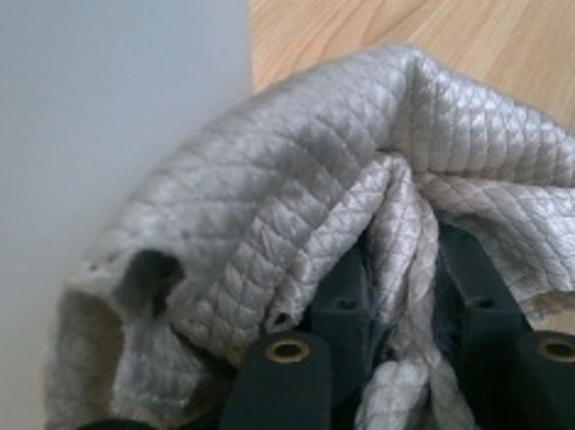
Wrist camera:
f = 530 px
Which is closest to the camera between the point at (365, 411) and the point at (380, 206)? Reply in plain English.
The point at (365, 411) and the point at (380, 206) differ in depth, and the closer of them is the point at (365, 411).
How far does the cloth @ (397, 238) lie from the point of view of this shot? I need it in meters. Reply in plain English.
Seen from the camera, the cloth @ (397, 238) lies at a depth of 0.088 metres.
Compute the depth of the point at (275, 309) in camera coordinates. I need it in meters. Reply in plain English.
The estimated depth of the point at (275, 309) from the camera is 0.085 metres.
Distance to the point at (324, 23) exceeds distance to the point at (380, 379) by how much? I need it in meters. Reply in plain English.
The distance from the camera to the point at (324, 23) exceeds that to the point at (380, 379) by 0.140 metres.
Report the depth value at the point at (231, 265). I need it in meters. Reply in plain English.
The camera sees the point at (231, 265) at a depth of 0.082 metres.
